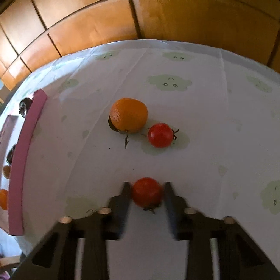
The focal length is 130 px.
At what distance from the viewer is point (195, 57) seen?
0.21m

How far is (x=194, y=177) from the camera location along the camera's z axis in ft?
0.40

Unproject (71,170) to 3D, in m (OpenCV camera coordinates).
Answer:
(-0.086, 0.036, 0.147)

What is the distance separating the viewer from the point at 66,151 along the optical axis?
0.16 meters

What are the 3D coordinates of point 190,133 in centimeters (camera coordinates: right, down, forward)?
(5.8, -0.8, 14.4)

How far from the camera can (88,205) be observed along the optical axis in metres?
0.12

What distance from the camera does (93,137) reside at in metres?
0.16

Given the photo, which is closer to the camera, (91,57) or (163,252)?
(163,252)

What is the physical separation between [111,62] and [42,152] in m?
0.22

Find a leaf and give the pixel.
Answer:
(111, 124)

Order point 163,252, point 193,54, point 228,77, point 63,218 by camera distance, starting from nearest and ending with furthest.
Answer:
point 63,218, point 163,252, point 228,77, point 193,54

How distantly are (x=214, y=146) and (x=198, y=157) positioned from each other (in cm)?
2.4

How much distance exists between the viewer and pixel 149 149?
0.14 metres

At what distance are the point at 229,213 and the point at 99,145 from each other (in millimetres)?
166

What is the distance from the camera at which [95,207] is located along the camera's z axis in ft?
0.40

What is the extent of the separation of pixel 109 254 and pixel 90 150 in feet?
0.40

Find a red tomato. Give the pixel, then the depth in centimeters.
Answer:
(147, 191), 10.2 centimeters

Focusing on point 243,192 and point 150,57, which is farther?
point 150,57

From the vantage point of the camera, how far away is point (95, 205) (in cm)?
12.3
